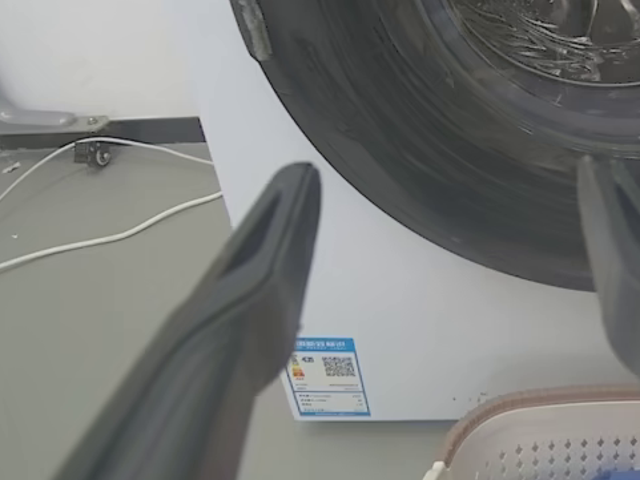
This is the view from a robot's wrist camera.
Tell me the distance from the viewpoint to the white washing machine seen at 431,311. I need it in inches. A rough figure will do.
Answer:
Around 22 inches
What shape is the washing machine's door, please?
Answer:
Round
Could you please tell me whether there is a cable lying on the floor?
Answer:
Yes
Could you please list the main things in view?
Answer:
Washing machine, label, basket, white cables, gripper fingers
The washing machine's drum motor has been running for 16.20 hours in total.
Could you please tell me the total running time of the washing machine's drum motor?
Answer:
16.20 hours
